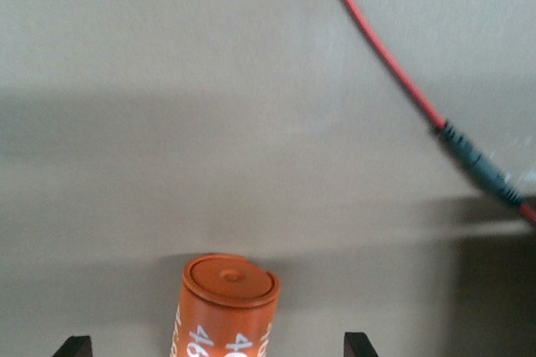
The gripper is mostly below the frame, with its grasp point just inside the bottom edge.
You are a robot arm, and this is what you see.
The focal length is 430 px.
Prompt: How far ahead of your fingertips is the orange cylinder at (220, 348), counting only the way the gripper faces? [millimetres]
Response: 17 millimetres

